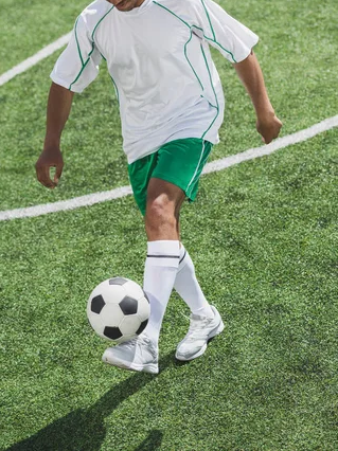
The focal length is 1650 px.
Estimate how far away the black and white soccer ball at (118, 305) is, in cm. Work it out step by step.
Endpoints: (119, 276), (119, 342)
Actual size ~ 31.0 cm
Size in pixels = 342 - 276 = 66 px
Distance = focal length * actual size / size in pixels = 1650 * 31.0 / 66 = 775.0 cm
